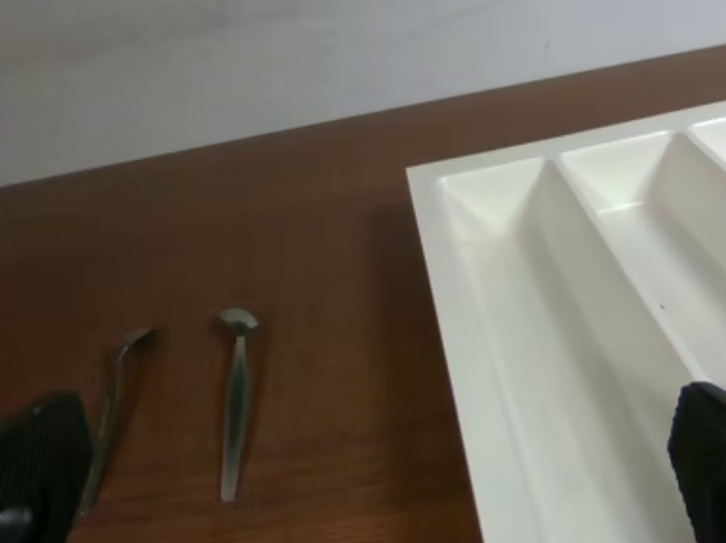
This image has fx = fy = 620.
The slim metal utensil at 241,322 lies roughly twelve inches from the fingertips.
